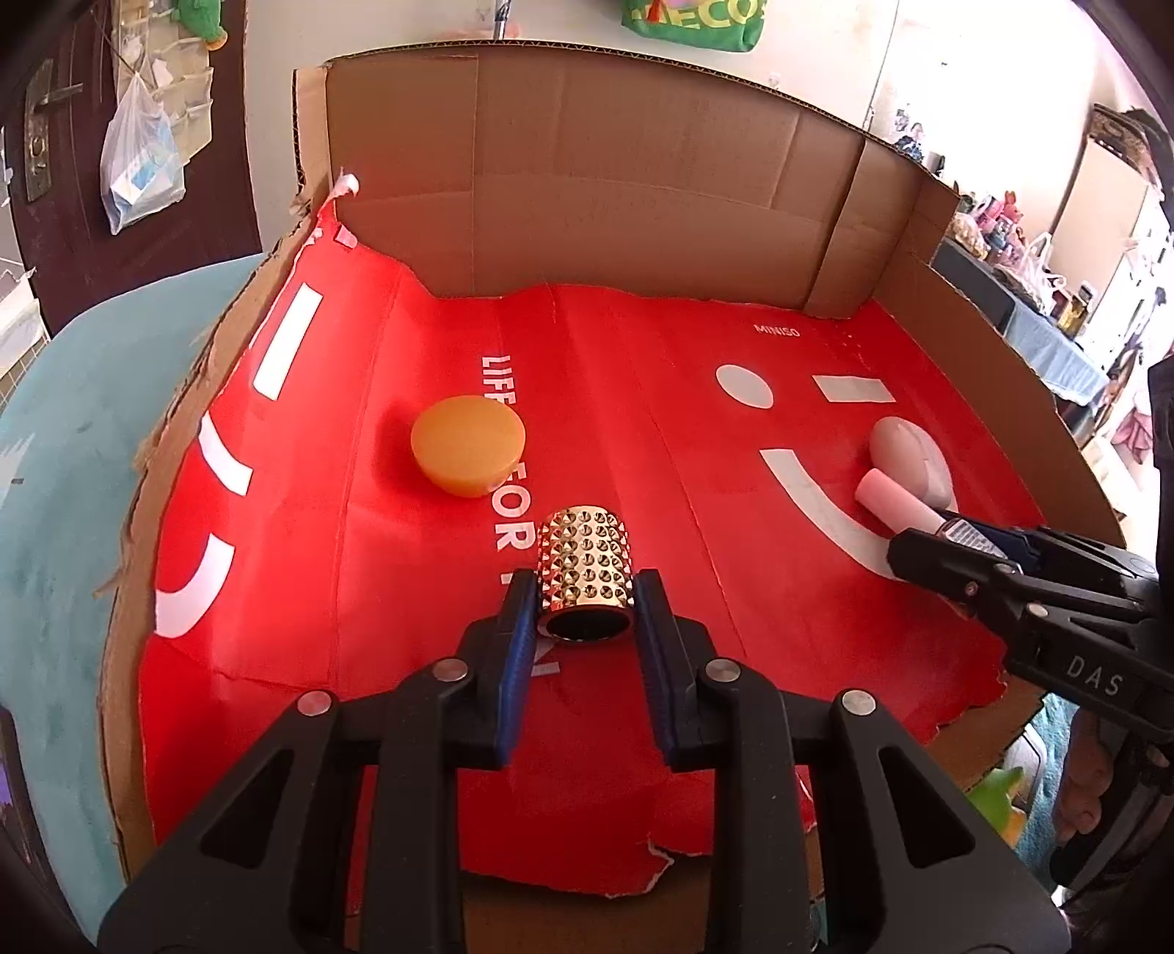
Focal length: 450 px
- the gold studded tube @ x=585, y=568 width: 2.3 centimeters
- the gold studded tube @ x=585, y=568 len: 3.7 centimeters
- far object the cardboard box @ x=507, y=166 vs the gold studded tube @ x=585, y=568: The cardboard box
